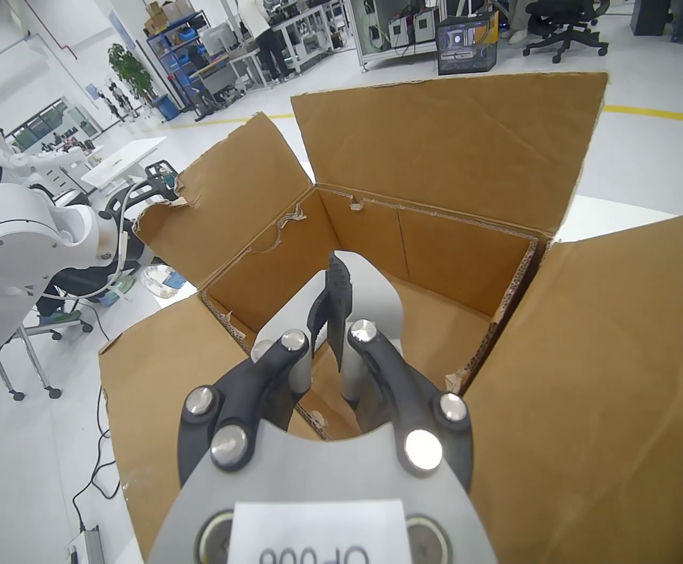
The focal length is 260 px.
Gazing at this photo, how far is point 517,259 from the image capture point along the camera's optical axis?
0.24m

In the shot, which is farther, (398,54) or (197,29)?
(197,29)

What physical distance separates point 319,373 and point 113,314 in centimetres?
202.8

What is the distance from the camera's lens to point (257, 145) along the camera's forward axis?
334 mm

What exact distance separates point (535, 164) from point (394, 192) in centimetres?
14.2

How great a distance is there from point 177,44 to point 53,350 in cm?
551.1

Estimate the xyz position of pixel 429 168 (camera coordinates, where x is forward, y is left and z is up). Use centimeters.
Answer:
(24.4, -9.5, 10.0)

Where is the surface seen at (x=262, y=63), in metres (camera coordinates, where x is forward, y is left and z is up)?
(4.322, 1.183, 3.623)

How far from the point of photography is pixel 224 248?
1.087ft

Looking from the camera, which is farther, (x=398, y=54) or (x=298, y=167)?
(x=398, y=54)

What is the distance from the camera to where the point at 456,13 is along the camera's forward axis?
2229mm

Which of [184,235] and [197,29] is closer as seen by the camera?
[184,235]

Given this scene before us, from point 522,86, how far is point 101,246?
45.3cm

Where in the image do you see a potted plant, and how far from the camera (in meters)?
[128,69], 4.723 meters

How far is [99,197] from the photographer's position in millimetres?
3760

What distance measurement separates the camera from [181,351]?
244 millimetres

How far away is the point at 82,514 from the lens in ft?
2.99

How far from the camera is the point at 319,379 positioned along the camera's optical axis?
0.36 meters

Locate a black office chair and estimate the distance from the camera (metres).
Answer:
(564, 32), 1.919 metres
